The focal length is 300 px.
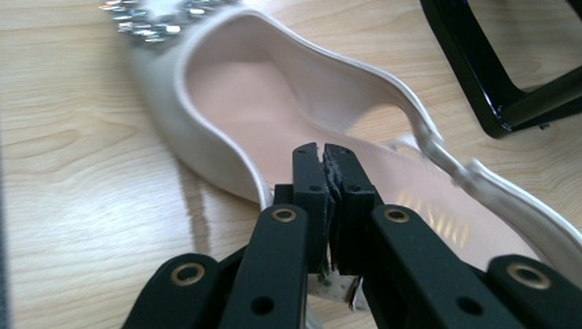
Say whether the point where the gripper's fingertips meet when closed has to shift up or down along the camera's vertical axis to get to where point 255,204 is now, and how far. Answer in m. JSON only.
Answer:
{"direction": "down", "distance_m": 0.019}

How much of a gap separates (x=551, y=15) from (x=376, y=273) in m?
0.395

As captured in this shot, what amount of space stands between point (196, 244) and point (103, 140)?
0.222 ft

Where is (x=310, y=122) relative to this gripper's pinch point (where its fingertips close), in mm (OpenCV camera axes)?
(2, -27, 69)

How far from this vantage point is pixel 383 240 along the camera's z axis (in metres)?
0.067

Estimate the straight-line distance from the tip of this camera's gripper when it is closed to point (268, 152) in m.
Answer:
0.060

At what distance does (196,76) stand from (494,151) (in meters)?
0.217

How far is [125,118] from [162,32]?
1.85 inches

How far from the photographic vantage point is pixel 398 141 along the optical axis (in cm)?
19.7

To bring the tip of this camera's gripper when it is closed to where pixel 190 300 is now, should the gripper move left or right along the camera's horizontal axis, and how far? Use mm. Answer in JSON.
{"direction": "left", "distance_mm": 27}

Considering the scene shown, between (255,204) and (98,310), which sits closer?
(98,310)

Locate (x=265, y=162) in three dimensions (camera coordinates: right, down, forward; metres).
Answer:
(-0.014, -0.001, 0.163)

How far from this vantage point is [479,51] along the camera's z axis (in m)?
0.237

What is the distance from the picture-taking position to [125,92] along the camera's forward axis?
153mm

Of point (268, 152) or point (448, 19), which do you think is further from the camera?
point (448, 19)

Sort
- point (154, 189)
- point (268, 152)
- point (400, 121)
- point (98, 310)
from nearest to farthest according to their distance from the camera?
point (98, 310)
point (154, 189)
point (268, 152)
point (400, 121)

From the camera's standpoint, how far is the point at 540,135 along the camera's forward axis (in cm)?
24.6

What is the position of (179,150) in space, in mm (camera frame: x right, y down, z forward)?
(-56, -7, 148)

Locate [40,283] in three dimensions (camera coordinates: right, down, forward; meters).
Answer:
(-0.101, 0.048, 0.119)

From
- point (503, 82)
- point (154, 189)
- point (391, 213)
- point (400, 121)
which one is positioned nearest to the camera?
point (391, 213)

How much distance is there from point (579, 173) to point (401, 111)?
6.87 inches

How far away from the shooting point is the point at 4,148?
130 mm

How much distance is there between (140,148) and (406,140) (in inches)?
6.33

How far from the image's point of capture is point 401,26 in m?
0.237

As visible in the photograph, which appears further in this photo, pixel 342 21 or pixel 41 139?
pixel 342 21

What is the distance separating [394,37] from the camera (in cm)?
23.0

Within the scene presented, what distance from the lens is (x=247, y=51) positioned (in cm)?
16.9
